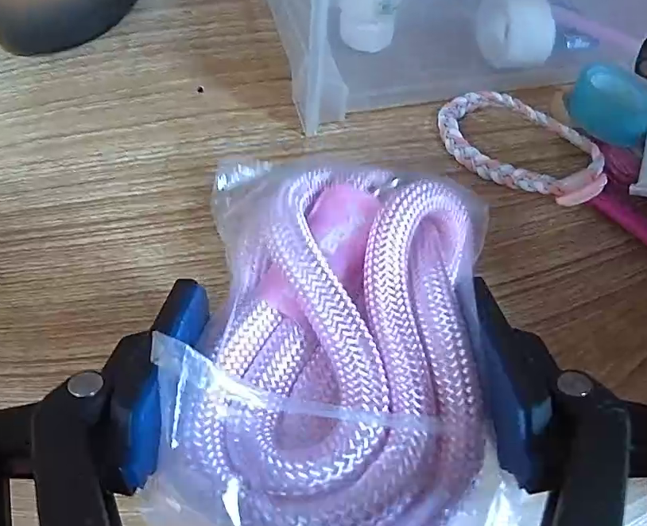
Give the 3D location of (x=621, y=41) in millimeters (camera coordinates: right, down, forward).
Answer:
(152, -104, 194)

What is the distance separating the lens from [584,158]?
191 millimetres

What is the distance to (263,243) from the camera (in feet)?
0.369

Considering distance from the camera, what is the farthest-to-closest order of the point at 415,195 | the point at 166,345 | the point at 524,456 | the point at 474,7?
the point at 474,7, the point at 415,195, the point at 166,345, the point at 524,456

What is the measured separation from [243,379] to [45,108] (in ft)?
0.552

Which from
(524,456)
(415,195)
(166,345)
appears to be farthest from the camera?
(415,195)

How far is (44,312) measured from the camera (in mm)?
145

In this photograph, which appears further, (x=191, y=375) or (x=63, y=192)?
(x=63, y=192)

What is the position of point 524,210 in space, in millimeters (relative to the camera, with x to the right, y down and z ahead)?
(77, -18, 176)

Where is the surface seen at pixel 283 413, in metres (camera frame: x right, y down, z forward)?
(-0.008, 0.031, 0.096)

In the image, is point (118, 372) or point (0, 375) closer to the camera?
point (118, 372)

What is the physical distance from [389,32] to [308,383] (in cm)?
12.0

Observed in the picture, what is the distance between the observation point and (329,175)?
124mm

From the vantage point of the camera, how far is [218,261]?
0.523 feet

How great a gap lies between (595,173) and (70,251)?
0.194 meters

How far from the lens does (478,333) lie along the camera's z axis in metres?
0.101

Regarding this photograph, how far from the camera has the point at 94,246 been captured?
0.520ft

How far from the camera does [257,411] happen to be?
0.312 ft

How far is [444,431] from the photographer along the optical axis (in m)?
0.093

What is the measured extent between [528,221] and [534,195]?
0.014m

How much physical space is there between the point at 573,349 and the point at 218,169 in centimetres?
14.2

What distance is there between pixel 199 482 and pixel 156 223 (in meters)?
0.101
